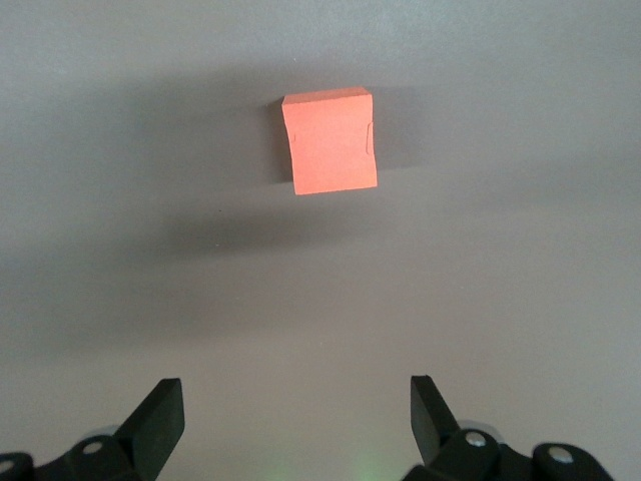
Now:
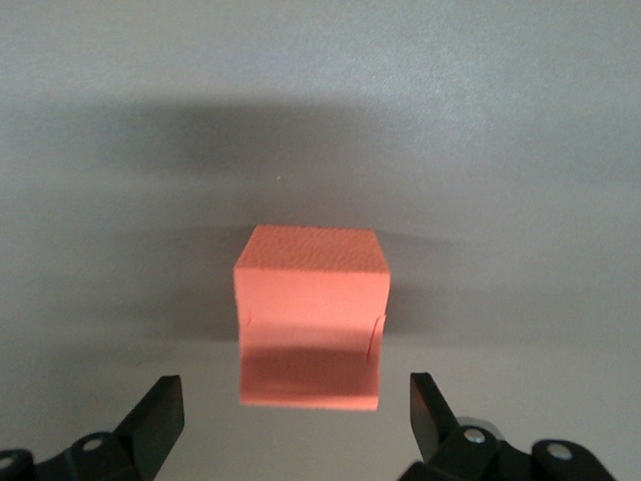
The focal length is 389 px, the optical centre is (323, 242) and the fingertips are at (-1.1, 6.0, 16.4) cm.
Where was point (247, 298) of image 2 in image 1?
[291, 123]
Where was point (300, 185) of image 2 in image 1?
[310, 62]
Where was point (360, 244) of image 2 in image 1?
[353, 89]
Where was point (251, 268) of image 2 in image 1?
[291, 103]
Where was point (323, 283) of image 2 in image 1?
[333, 106]
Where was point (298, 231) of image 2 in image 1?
[314, 92]
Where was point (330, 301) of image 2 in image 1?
[341, 120]
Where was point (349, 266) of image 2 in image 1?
[347, 94]
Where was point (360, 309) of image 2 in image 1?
[356, 119]
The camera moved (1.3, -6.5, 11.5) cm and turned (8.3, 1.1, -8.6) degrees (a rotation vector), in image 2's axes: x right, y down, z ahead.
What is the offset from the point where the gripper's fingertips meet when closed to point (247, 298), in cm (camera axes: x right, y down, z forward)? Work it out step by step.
In image 1: (291, 123)
Lens distortion: small
Corrected for the turn = (291, 123) rotated by (-8.3, -1.1, 8.6) degrees = (298, 178)
Disparity in y = 178 - 298 = -120 px
Pixels from centre = 178 - 242 = -64 px
Depth = (focal length * move down - pixels from centre * move ahead) / disparity = (389 * (-6.5) - (-64) * 11.5) / (-120) = (-2528.5 - (-736)) / (-120) = -1792.5 / (-120) = 14.9 cm
Right of the camera = (x - centre x) * depth / focal length = (247 - 323) * 14.9 / 389 = -2.9 cm
Down from the camera = (y - centre y) * depth / focal length = (298 - 242) * 14.9 / 389 = 2.1 cm
From the fingertips = (right, down, depth) - fingertips = (-2.9, 2.1, 14.9) - (-1.1, 6.0, 16.4) = (-1.8, -3.9, -1.5) cm
Between the fingers? no
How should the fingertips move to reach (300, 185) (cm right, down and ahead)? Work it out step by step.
In image 1: (310, 62)
Lens distortion: small
Corrected for the turn = (310, 62) rotated by (-8.3, -1.1, 8.6) degrees = (325, 126)
Disparity in y = 126 - 185 = -59 px
Pixels from centre = 126 - 242 = -116 px
Depth = (focal length * move down - pixels from centre * move ahead) / disparity = (389 * (-6.5) - (-116) * 11.5) / (-59) = (-2528.5 - (-1334)) / (-59) = -1194.5 / (-59) = 20.2 cm
Right of the camera = (x - centre x) * depth / focal length = (300 - 323) * 20.2 / 389 = -1.2 cm
Down from the camera = (y - centre y) * depth / focal length = (185 - 242) * 20.2 / 389 = -3.0 cm
From the fingertips = (right, down, depth) - fingertips = (-1.2, -3.0, 20.2) - (-1.1, 6.0, 16.4) = (-0.1, -9.0, 3.8) cm
Between the fingers? no
